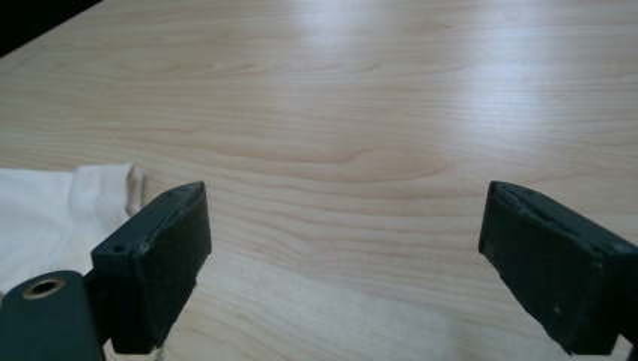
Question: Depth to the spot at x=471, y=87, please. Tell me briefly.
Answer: The depth of the spot at x=471, y=87 is 216 millimetres.

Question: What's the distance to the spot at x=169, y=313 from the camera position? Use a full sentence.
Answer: The camera sees the spot at x=169, y=313 at a depth of 72 millimetres.

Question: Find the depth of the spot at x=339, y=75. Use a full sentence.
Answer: The distance between the lens and the spot at x=339, y=75 is 260 millimetres.

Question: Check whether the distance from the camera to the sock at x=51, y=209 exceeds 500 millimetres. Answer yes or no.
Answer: No

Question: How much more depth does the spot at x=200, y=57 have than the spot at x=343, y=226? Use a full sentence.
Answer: Along the depth axis, the spot at x=200, y=57 lies beyond the spot at x=343, y=226 by 176 millimetres.

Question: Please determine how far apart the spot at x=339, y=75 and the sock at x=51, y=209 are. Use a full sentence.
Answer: distance from the spot at x=339, y=75 to the sock at x=51, y=209 is roughly 219 millimetres

